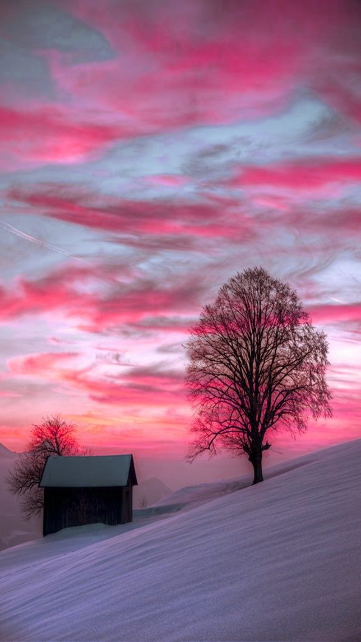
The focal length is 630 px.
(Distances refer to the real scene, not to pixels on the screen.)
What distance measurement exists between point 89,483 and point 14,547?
7599mm

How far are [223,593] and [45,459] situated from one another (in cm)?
5116

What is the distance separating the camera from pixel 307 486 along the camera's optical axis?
1053 cm

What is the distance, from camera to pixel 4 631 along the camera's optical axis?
7.49 metres

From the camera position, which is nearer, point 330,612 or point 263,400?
point 330,612

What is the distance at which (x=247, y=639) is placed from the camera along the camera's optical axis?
463 centimetres

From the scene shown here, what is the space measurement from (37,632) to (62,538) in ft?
92.1

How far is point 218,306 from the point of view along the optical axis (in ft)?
90.0

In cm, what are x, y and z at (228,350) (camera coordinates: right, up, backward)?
(210, -129, -2733)

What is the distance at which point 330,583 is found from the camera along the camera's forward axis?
514cm

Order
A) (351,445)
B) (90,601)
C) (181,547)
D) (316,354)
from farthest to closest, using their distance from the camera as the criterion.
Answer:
(316,354) → (351,445) → (181,547) → (90,601)

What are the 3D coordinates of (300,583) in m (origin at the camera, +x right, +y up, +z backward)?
(1.03, -2.25, -5.38)

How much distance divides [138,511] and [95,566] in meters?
38.1

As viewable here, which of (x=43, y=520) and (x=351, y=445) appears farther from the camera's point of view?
(x=43, y=520)

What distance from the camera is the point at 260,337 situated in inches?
1078

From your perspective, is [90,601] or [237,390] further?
[237,390]

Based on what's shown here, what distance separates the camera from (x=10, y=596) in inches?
403

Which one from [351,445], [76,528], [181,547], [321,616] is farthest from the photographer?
[76,528]

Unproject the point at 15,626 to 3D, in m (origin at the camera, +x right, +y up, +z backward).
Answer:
(-1.98, -3.66, -7.50)

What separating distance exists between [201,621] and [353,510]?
2.79 m

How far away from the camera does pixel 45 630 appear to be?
672cm

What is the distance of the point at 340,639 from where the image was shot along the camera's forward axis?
421 centimetres

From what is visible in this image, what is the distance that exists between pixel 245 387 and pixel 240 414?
3.99ft
